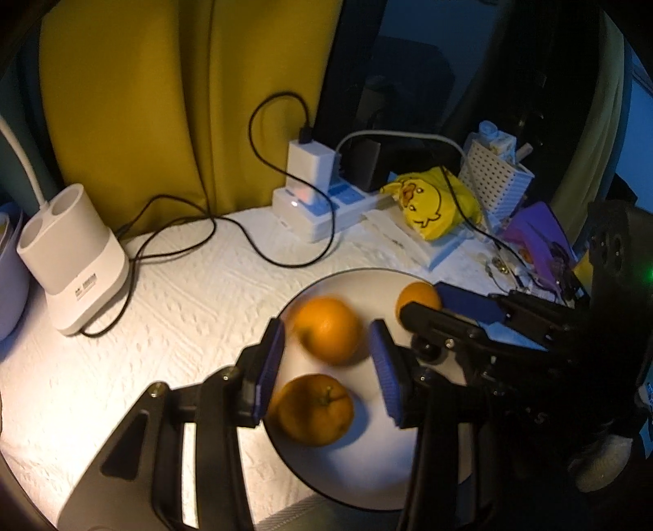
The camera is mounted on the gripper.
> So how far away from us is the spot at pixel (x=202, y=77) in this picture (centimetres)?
about 14.3 centimetres
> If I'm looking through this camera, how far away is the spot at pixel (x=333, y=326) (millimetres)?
about 145 millimetres
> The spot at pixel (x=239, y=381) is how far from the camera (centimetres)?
about 7.4 centimetres
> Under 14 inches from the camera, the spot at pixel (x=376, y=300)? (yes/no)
yes
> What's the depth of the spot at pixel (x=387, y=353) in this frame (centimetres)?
about 9.0 centimetres
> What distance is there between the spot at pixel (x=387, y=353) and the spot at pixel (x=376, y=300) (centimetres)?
about 10.7 centimetres
